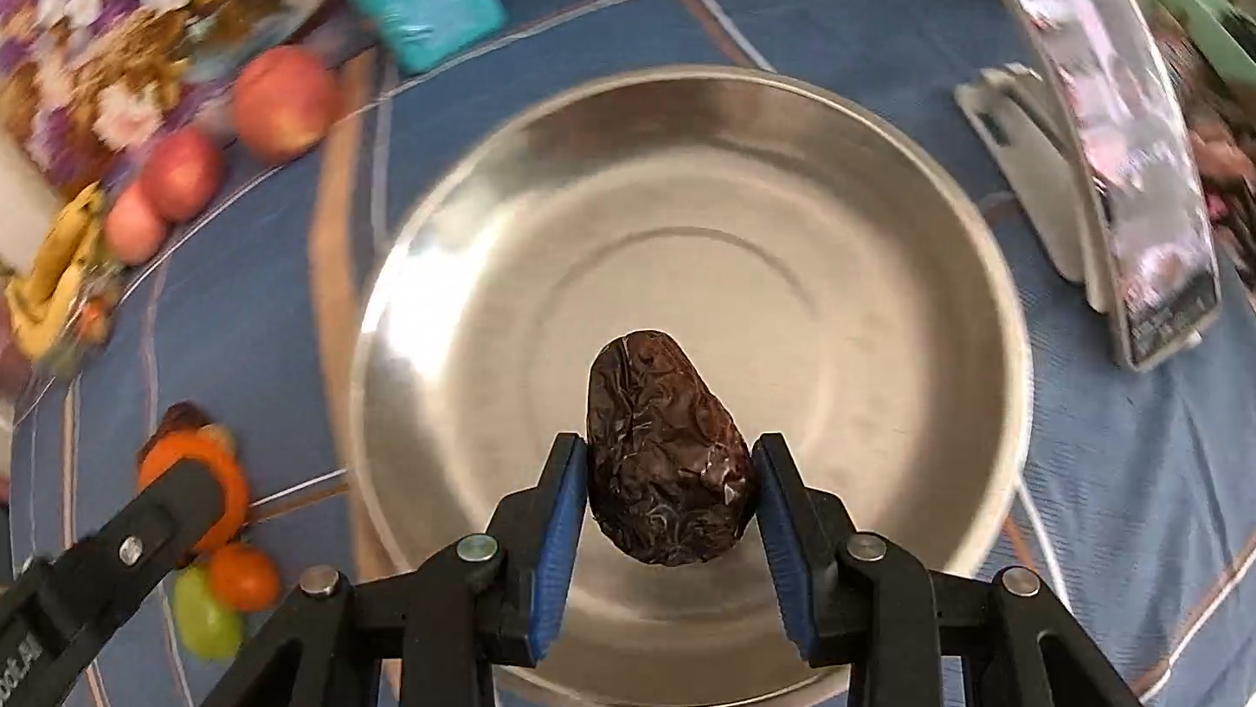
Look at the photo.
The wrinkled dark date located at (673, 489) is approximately 3.5 cm in width.
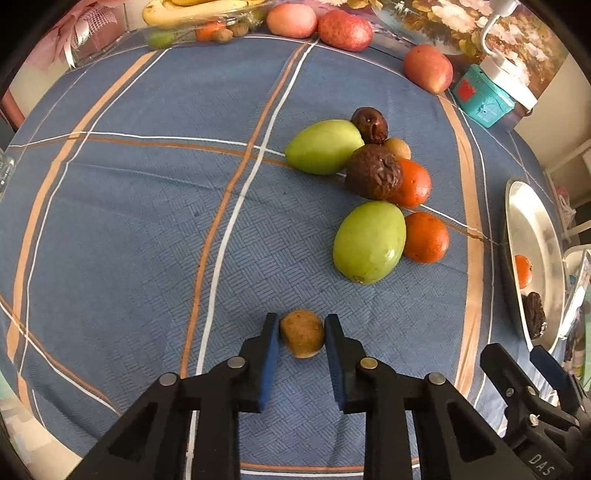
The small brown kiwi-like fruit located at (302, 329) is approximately 2.2 cm in width.
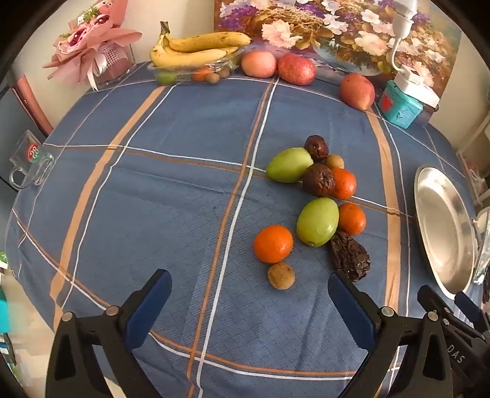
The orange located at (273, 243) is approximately 3.7 cm in width.
